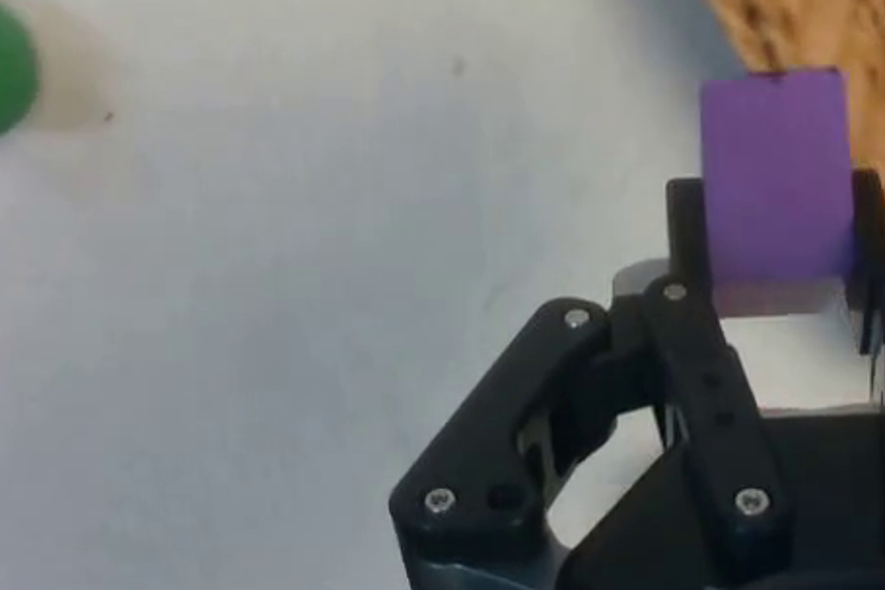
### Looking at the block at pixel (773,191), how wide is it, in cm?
2.5 cm

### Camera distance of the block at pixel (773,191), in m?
0.201 m

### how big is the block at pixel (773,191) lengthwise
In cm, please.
4.0 cm

